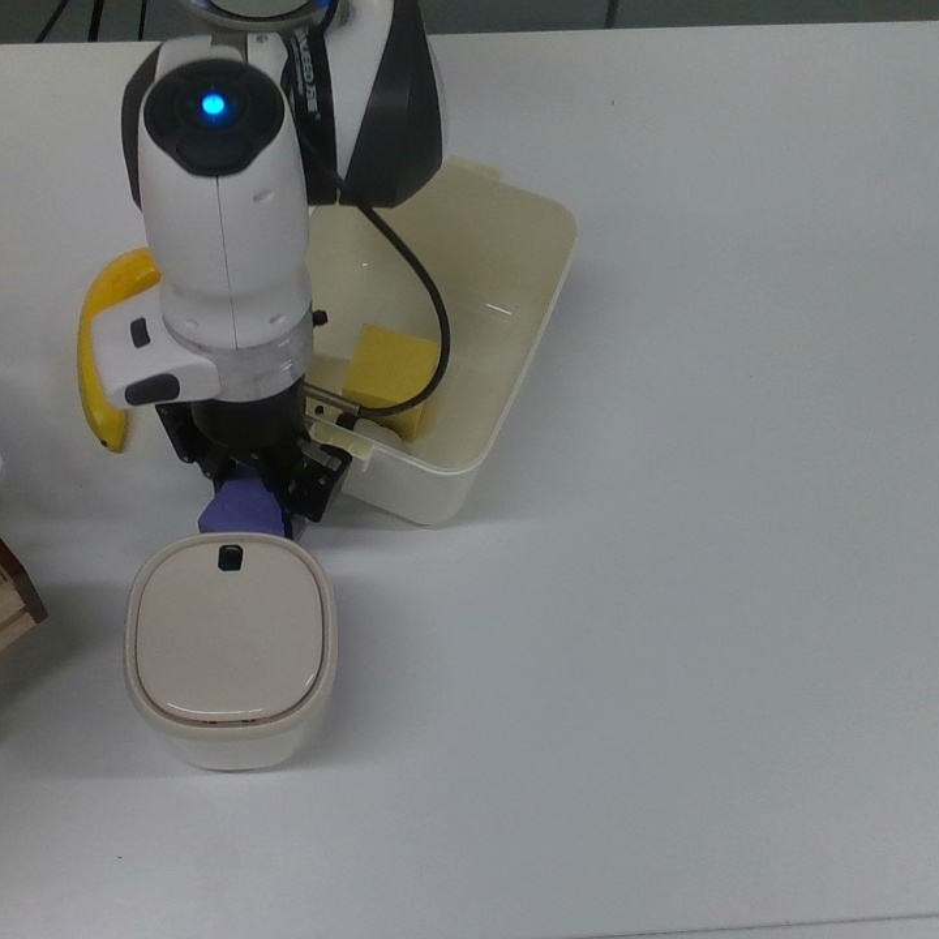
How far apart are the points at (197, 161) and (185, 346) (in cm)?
12.9
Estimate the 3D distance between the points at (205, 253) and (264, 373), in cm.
9.9
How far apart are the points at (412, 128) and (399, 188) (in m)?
0.039
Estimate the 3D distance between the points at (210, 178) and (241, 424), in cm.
18.9
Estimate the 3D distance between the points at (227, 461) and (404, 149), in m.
0.280
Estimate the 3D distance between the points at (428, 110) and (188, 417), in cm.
26.9
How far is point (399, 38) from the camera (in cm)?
63.8
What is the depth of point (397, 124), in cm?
63.6
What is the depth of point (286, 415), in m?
0.716
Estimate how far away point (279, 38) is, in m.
0.644
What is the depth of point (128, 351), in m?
0.665
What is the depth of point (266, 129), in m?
0.558
